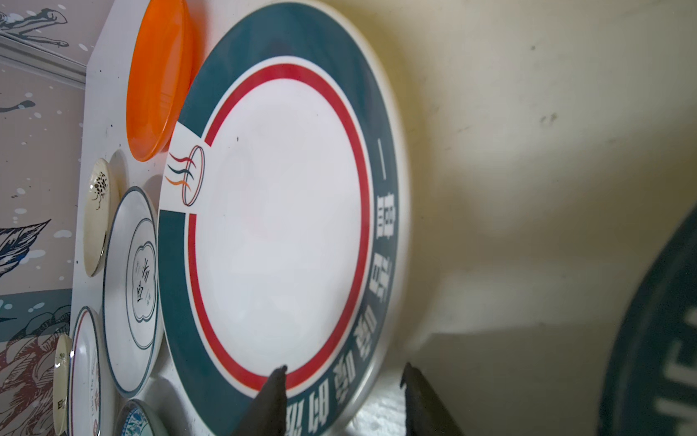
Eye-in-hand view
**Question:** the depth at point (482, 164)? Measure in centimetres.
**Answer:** 9.0 centimetres

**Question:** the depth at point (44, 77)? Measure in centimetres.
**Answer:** 61.1 centimetres

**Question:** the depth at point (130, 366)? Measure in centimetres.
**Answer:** 27.2 centimetres

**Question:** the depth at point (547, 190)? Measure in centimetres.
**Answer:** 8.0 centimetres

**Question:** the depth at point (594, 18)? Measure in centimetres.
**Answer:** 7.5 centimetres

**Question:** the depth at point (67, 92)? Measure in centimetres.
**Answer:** 63.8 centimetres

